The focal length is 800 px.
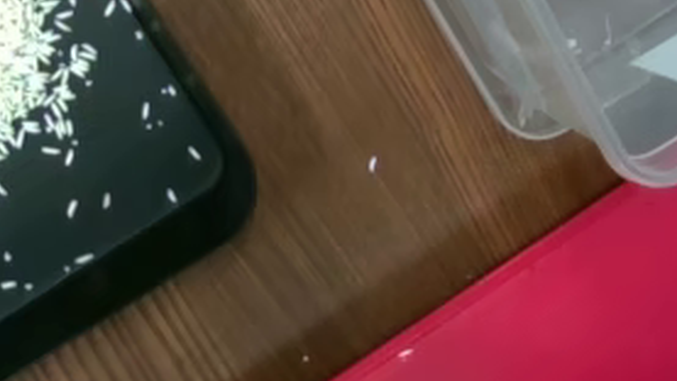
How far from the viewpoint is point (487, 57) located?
0.33m

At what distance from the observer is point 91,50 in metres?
0.30

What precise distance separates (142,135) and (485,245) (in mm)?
155

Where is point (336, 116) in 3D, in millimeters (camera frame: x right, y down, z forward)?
(-1, -31, 326)

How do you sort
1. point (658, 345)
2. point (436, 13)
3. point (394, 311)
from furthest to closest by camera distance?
point (658, 345)
point (394, 311)
point (436, 13)

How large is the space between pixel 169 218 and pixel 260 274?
46mm

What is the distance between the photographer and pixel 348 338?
35.4 cm

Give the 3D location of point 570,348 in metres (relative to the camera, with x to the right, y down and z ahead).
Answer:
(0.107, 0.072, 0.379)

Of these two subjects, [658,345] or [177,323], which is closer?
[177,323]

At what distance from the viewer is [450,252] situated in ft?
1.16

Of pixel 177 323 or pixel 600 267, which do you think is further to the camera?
pixel 600 267

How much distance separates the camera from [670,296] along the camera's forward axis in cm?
38.3

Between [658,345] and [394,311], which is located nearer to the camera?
[394,311]

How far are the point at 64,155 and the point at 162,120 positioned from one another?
0.04 metres

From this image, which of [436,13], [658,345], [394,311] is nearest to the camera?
[436,13]

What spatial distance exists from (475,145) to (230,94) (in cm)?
10.7

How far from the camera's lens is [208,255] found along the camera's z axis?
1.083 feet

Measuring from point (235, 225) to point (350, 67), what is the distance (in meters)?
0.08

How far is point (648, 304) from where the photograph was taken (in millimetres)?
381

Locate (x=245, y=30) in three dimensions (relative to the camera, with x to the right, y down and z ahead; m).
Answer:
(-0.037, -0.063, 0.308)

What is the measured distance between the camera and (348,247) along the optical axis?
0.34 metres

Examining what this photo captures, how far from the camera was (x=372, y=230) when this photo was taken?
1.125ft
